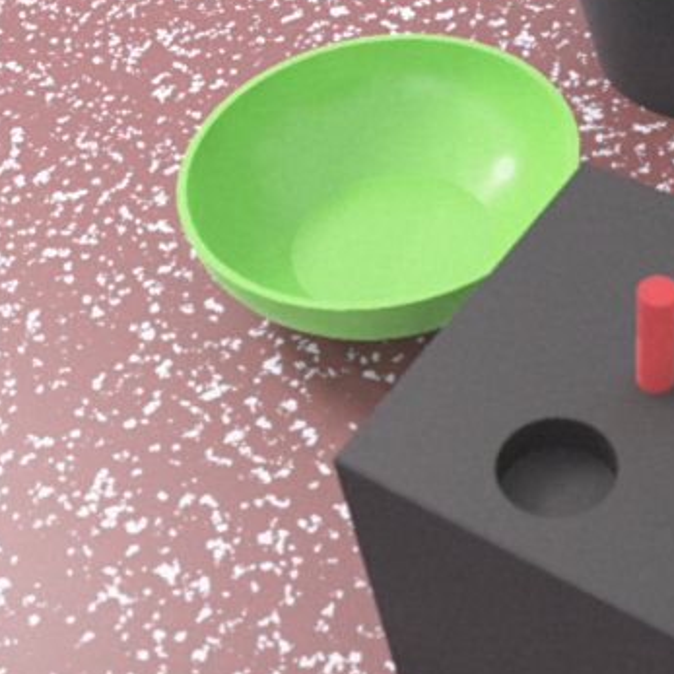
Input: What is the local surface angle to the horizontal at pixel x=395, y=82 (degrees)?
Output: 63°
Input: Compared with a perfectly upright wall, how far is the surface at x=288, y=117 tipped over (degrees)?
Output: 29°
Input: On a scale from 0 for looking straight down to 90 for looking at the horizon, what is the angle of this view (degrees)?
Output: 42°
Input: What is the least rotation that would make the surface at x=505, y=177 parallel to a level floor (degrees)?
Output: 38°
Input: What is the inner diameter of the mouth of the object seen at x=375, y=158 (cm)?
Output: 8 centimeters
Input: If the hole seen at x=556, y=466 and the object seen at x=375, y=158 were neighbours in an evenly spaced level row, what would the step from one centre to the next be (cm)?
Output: 12 centimeters
